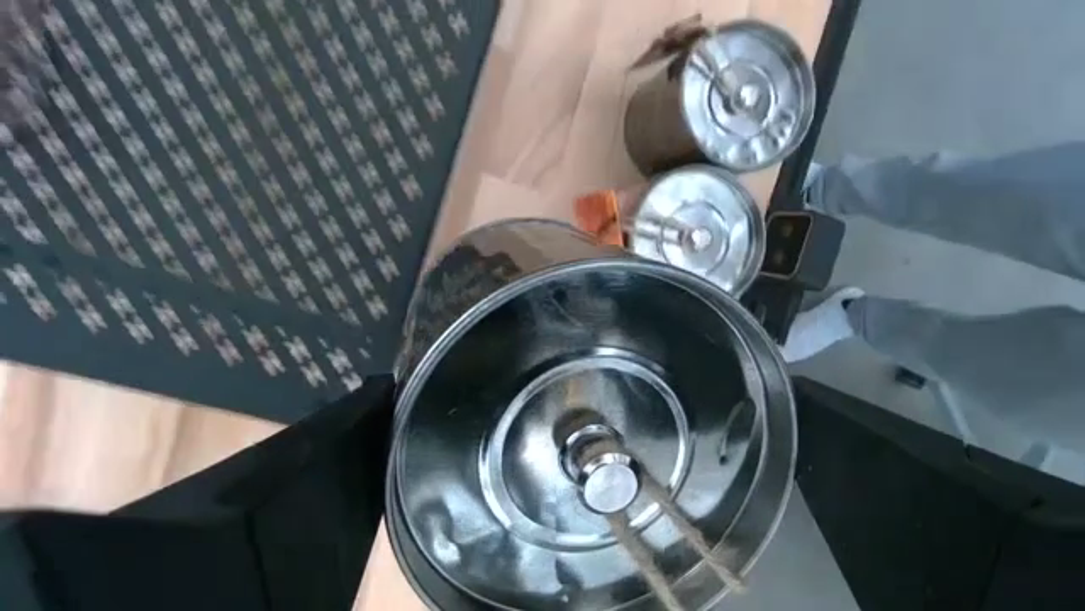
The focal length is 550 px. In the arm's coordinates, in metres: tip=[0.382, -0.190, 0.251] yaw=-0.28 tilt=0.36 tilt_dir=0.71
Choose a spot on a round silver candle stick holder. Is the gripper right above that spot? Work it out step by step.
Round silver candle stick holder: at (592, 423)
Spot straight below the gripper: (597, 406)
Offset right in the picture ≈ -0.005 m
Offset up in the picture ≈ 0.000 m
Picture right, in the arm's axes = (cos(yaw), sin(yaw)) = (cos(-0.28), sin(-0.28)) = (0.961, -0.276)
Picture up, in the arm's axes = (-sin(yaw), cos(yaw)) = (0.276, 0.961)
Move = offset right · picture right + offset up · picture up = -0.005 · (0.961, -0.276) + 0.000 · (0.276, 0.961) = (-0.005, 0.001) m
Goal = tip + move = (0.382, -0.190) + (-0.005, 0.001) = (0.377, -0.189) m
Length of the move = √((-0.005)² + 0.001²) = 0.005 m
Lined up (within 0.02 m)? 0.005 < 0.02, so yes
